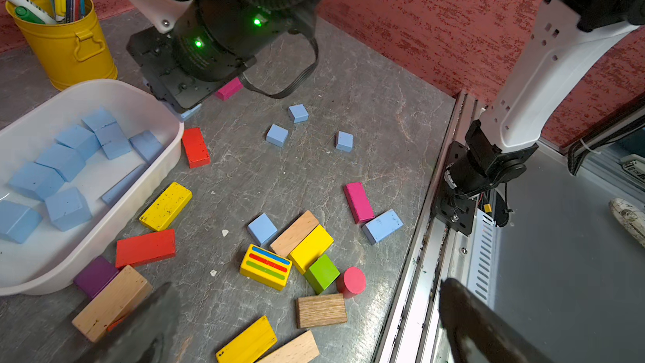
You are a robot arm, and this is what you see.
The width of the red block seen at 152,247 is 1.2 inches.
The range from the camera to the magenta block seen at 363,213 is 16.1 inches.
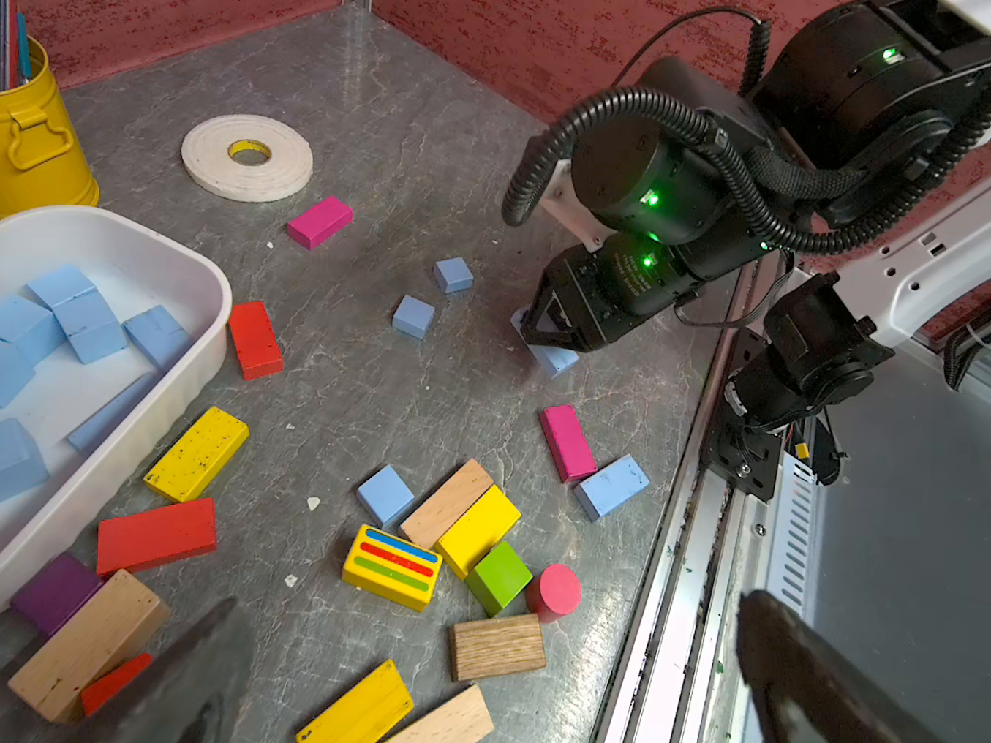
The range from the camera to the red block seen at 171,533 is 11.9 inches.
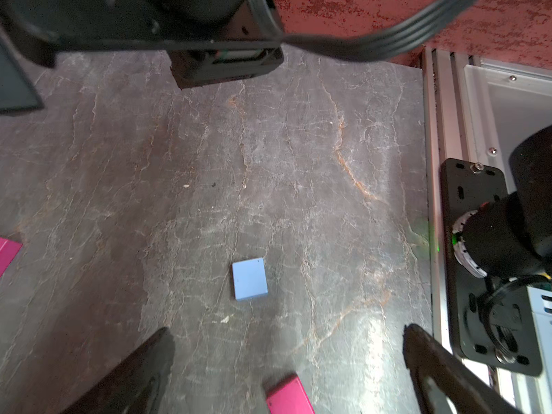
The range from the camera to the magenta rectangular block seen at 287,400 is 6.8 inches.
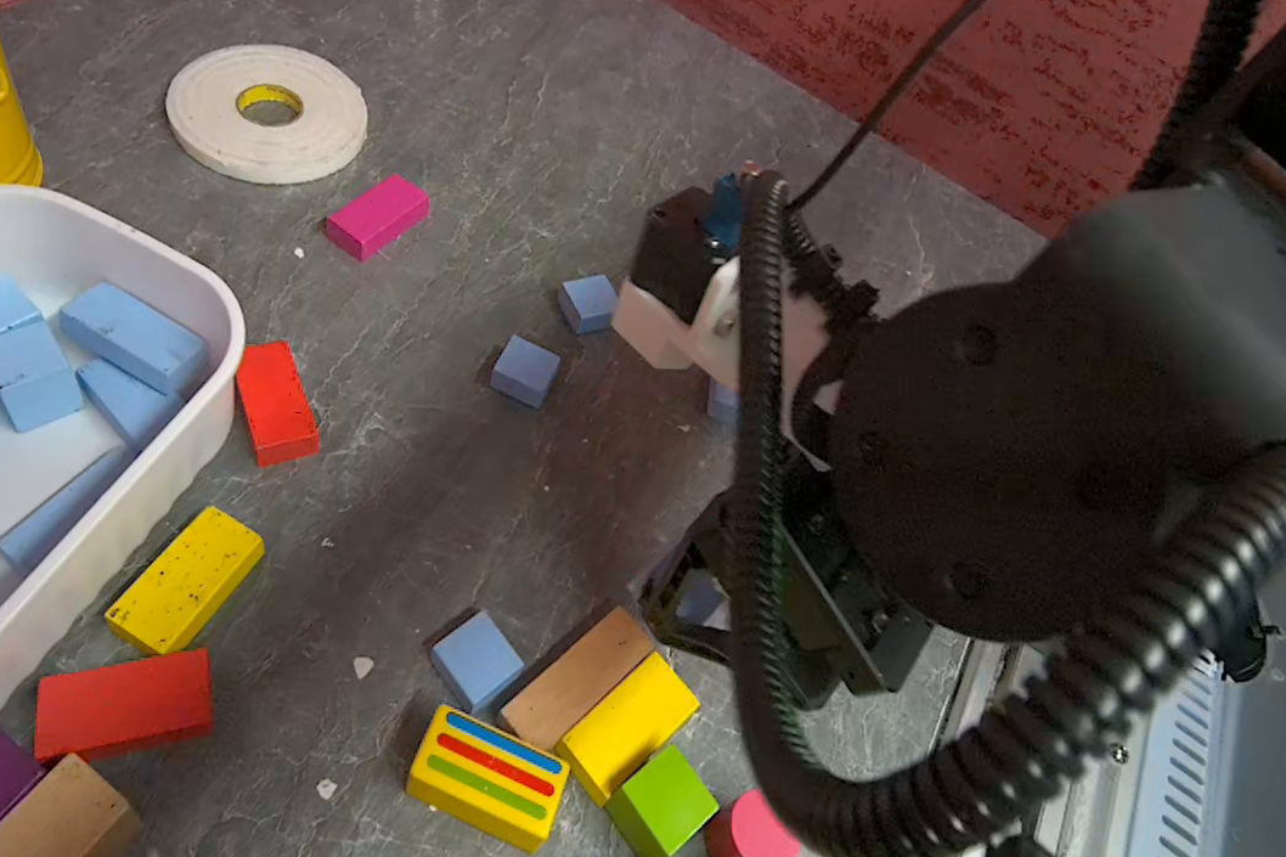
The range from the camera to the wooden block seen at 71,827 is 11.0 inches.
